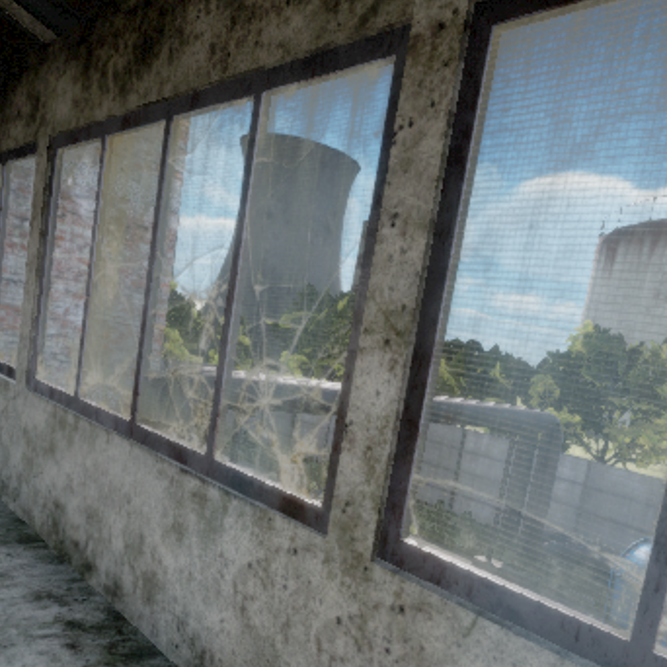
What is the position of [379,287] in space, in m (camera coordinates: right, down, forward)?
(0.14, -0.12, 1.87)

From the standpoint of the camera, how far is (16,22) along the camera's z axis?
4.37 metres

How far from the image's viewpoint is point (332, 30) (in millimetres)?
2214

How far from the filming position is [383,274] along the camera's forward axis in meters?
1.87

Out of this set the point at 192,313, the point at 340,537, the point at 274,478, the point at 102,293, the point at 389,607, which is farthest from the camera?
the point at 192,313

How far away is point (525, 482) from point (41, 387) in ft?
53.9

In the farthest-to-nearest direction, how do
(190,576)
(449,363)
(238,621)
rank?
1. (449,363)
2. (190,576)
3. (238,621)

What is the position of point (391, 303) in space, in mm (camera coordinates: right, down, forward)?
(174, -73, 1828)

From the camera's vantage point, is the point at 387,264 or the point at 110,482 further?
the point at 110,482

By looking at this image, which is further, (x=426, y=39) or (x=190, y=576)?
(x=190, y=576)

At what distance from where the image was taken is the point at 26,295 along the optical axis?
431cm

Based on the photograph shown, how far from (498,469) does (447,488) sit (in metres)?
2.75

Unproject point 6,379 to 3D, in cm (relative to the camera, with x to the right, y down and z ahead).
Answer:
(-218, 36, 451)

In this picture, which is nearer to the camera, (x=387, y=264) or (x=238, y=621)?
(x=387, y=264)

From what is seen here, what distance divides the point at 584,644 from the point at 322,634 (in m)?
0.88

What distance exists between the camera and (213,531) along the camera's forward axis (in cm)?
237

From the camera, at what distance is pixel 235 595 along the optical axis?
2.21 metres

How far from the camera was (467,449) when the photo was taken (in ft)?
83.5

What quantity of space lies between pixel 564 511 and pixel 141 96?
72.3 feet

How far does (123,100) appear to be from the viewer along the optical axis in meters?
3.43

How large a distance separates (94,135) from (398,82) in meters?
2.31

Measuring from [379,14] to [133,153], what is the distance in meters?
10.1

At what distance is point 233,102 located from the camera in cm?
272
